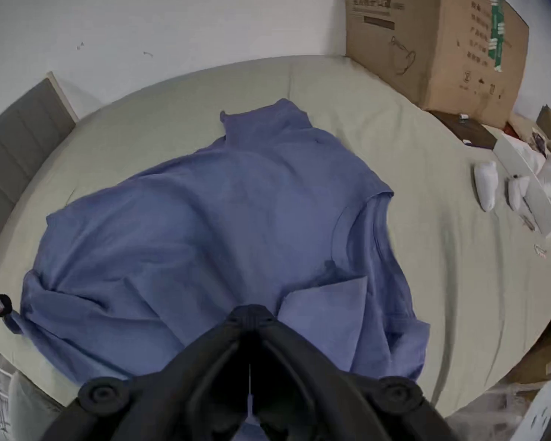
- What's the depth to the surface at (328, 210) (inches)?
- The surface at (328, 210) sits about 10.1 in away.
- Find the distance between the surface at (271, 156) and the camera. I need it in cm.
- Approximately 29.9 cm.
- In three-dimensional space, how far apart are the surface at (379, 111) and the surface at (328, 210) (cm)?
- That's roughly 34.5 cm.
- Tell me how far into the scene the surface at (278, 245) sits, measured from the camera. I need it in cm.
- The surface at (278, 245) sits about 23.1 cm away.
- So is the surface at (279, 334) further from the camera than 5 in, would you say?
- No.
